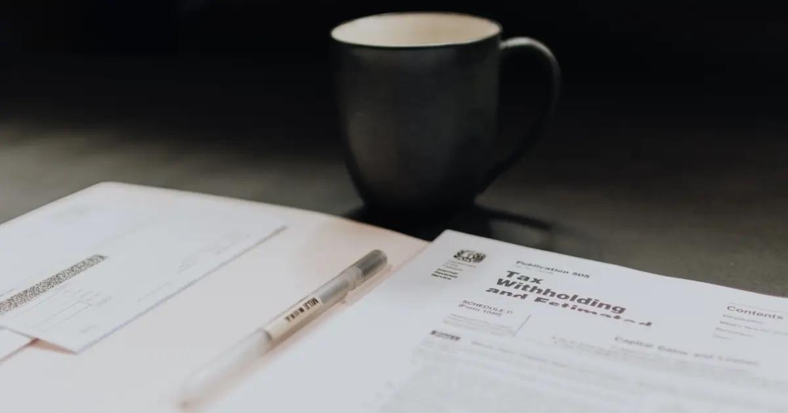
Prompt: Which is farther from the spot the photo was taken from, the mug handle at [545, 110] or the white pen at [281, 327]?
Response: the mug handle

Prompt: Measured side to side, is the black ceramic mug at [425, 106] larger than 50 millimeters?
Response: yes

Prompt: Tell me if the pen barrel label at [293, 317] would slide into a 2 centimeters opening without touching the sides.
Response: yes

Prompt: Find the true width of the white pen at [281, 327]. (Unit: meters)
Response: 0.010 meters

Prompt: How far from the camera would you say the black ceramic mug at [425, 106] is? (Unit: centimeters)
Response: 60.6 centimeters

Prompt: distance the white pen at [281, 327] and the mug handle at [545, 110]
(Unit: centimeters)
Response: 20.6 centimeters

